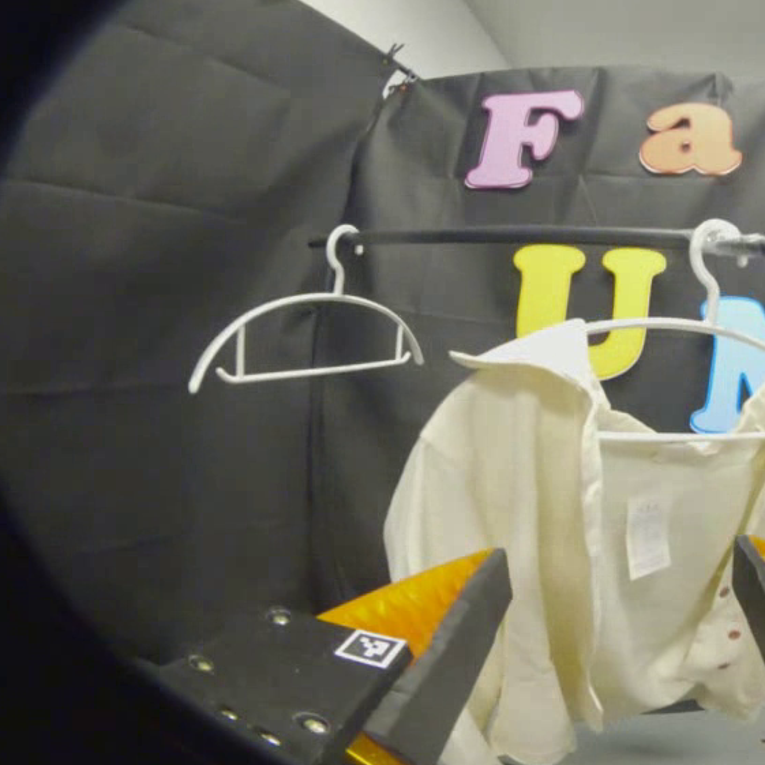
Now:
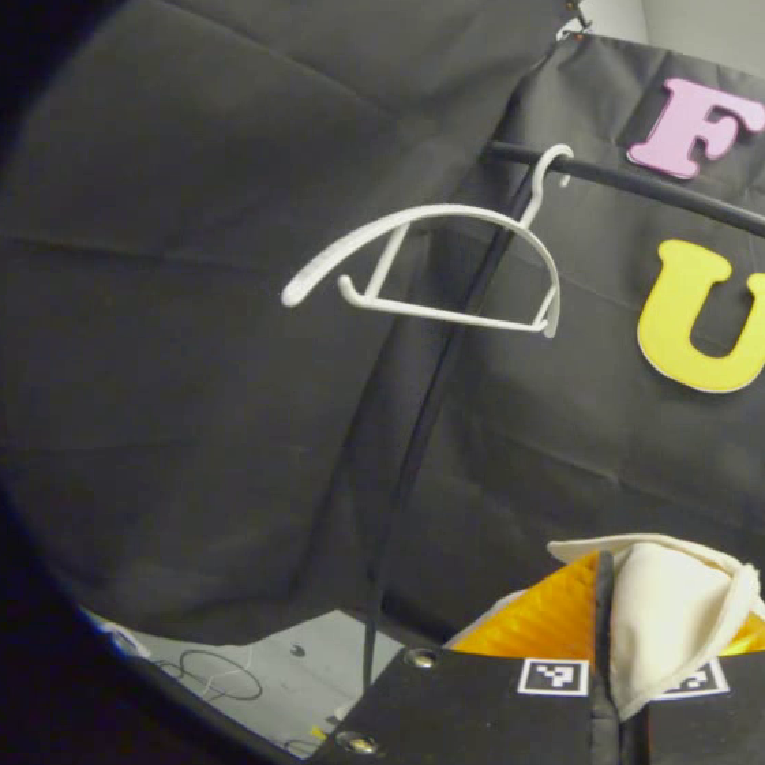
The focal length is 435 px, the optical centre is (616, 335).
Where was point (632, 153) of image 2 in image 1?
[468, 180]
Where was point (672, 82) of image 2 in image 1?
[489, 101]
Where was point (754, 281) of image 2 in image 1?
[610, 259]
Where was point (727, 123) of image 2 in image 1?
[546, 120]
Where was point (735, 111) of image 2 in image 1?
[551, 106]
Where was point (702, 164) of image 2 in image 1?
[534, 167]
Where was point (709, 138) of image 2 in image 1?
[534, 140]
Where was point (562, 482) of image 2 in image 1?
hidden
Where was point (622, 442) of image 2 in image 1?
hidden
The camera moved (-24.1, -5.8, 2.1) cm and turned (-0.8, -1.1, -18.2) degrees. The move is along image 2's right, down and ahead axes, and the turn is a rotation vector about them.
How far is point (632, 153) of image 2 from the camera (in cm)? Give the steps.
In image 1: (468, 180)
Lens distortion: too large to triangulate
Depth: about 100.5 cm
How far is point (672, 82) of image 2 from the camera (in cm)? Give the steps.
In image 1: (489, 101)
Lens distortion: too large to triangulate
Depth: about 100.2 cm
